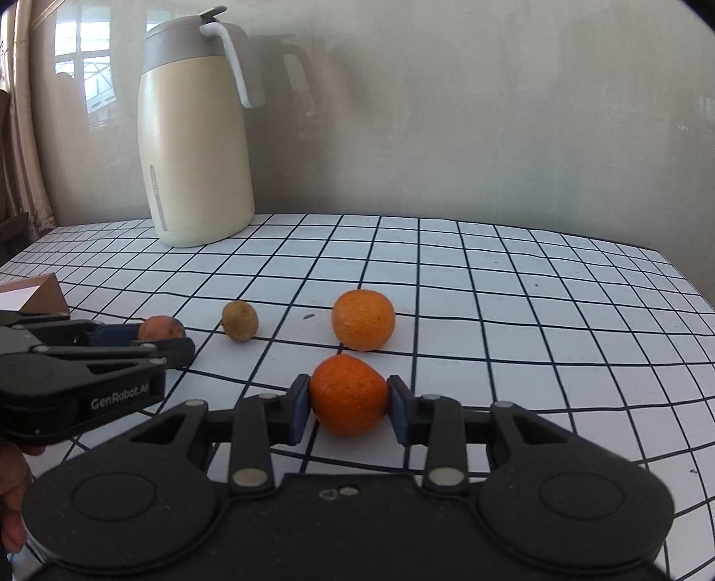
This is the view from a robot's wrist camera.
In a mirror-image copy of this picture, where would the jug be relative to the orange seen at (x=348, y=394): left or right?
right
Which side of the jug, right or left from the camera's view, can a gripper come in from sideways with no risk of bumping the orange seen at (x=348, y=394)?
left
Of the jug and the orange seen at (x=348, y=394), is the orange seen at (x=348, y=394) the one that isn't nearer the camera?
no
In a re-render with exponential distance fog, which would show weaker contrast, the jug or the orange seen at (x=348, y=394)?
the jug
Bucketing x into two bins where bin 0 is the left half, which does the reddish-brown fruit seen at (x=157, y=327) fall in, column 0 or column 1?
column 0
